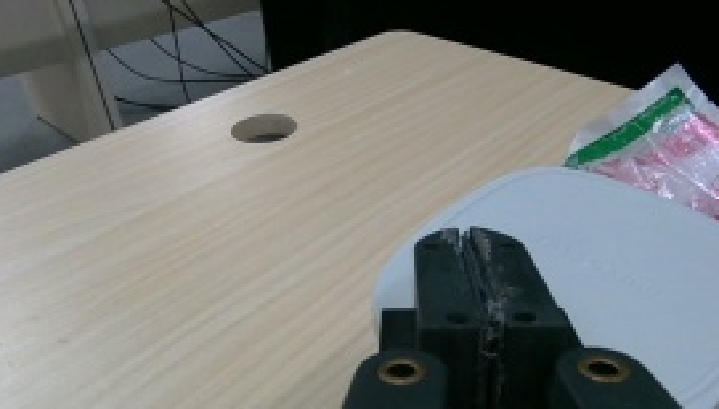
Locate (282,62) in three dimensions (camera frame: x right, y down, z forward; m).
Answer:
(-0.201, -0.378, 1.593)

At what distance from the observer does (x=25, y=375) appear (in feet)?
0.859

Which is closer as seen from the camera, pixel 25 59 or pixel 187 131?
pixel 187 131

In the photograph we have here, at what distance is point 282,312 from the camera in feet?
0.934

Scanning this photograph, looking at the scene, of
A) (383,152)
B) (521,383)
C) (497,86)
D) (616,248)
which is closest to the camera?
(521,383)

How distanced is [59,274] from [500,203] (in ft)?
0.856

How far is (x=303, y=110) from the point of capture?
0.482 m

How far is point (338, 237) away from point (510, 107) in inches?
8.54

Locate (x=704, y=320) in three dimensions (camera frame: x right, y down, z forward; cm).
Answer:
(6.2, 2.1, 9.6)

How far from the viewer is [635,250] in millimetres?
121

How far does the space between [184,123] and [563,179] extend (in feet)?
1.228

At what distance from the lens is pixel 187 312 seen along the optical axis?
0.949ft

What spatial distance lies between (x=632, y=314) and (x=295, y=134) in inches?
14.44

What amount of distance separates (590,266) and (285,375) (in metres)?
0.169

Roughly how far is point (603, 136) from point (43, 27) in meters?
1.585

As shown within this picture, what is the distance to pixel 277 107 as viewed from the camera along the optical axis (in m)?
0.488

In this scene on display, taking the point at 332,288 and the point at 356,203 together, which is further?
the point at 356,203

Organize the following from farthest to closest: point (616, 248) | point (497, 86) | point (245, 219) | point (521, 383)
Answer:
point (497, 86), point (245, 219), point (616, 248), point (521, 383)

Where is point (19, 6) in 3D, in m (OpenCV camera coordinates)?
(-0.811, -0.473, 1.498)

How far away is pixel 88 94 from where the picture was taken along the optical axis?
166.5 centimetres

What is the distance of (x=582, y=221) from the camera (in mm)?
137

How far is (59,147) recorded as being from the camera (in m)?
1.956

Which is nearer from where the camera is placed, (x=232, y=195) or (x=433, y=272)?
(x=433, y=272)
